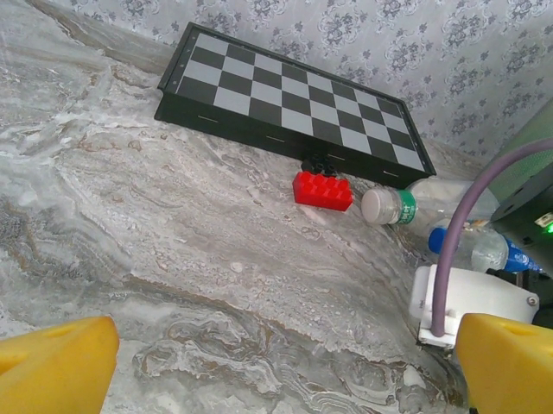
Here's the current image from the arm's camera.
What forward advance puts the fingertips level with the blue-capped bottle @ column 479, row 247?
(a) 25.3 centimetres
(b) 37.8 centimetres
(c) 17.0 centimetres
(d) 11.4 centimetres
a
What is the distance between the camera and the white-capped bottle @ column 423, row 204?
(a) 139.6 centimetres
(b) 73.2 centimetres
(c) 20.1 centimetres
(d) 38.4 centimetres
d
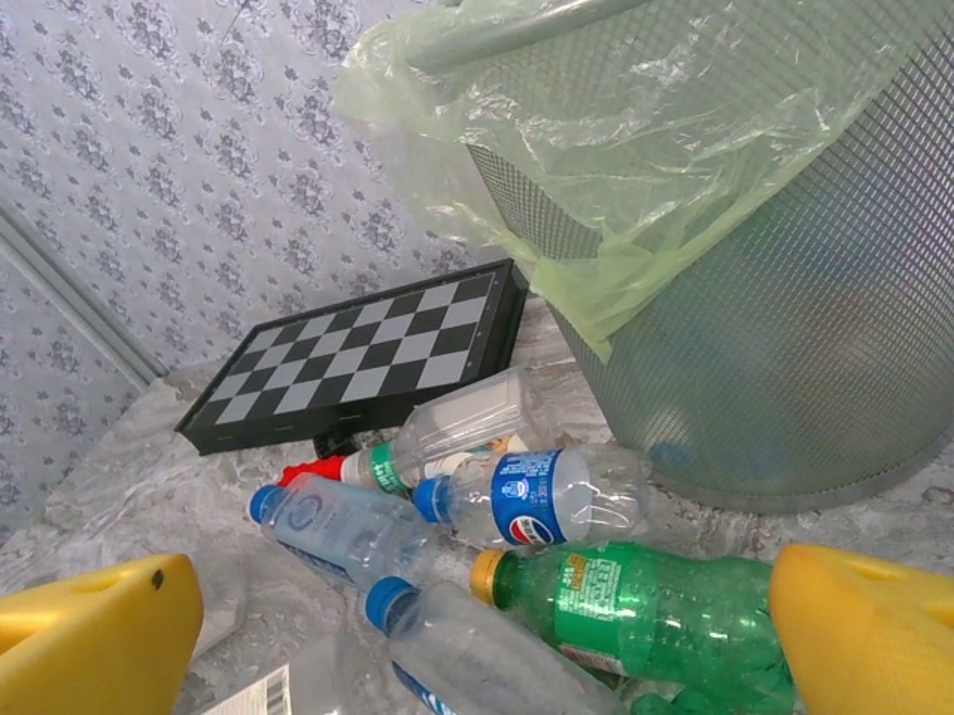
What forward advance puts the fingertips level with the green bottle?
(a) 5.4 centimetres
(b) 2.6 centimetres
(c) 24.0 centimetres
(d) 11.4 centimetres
d
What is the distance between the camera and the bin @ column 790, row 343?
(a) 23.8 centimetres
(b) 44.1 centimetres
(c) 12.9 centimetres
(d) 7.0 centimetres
a
